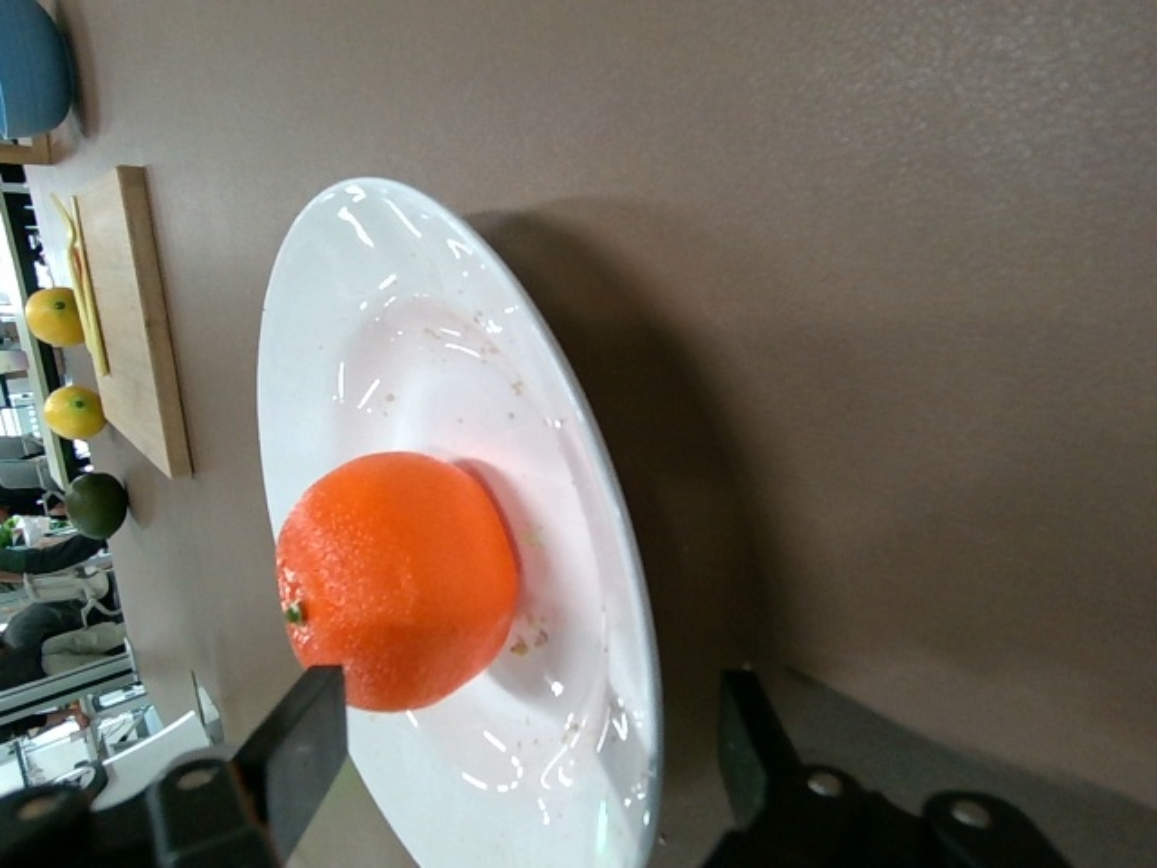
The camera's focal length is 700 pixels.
How far does the plate lie from the point of view of this shot? Answer in cm. Use a full sentence. -> The picture puts the plate at a depth of 22.8 cm.
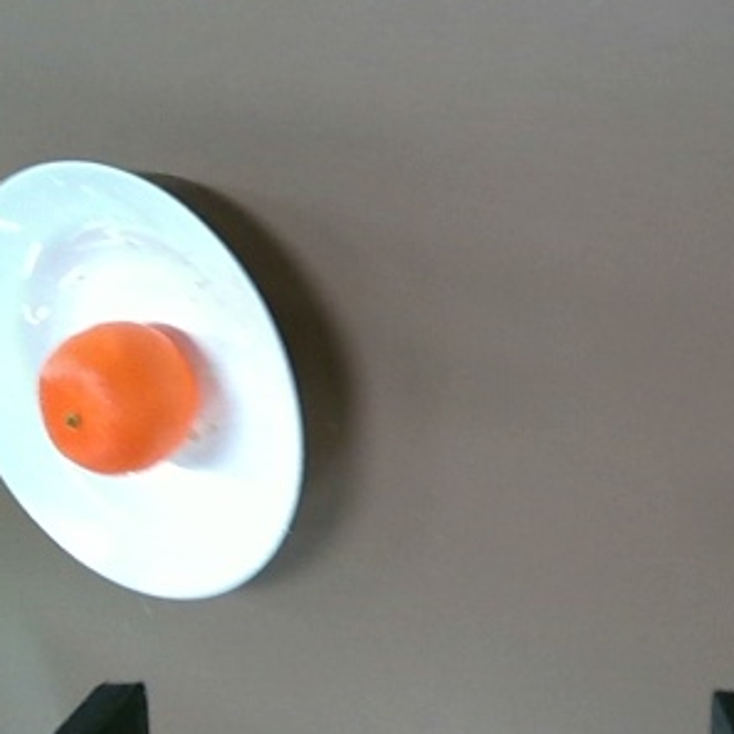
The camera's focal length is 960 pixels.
How far does the plate located at (75, 248) lie from the point of view of this shot? Answer in cm. Use a full sentence. -> The picture puts the plate located at (75, 248) at a depth of 47.5 cm.
